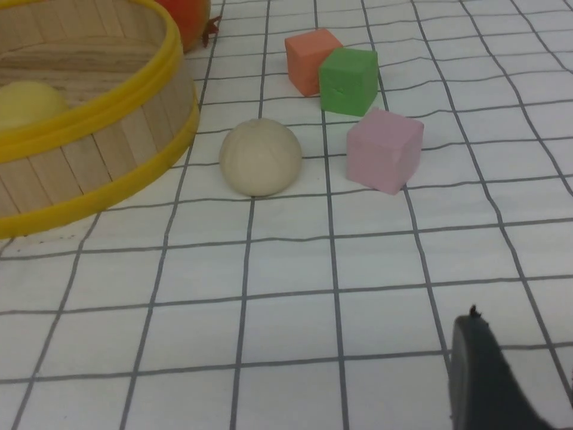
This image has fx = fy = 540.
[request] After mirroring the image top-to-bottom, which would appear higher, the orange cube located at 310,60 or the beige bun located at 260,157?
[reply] the beige bun
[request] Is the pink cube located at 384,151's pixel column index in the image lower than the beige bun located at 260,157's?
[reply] no
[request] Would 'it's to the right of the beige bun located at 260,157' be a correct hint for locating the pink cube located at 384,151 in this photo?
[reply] yes
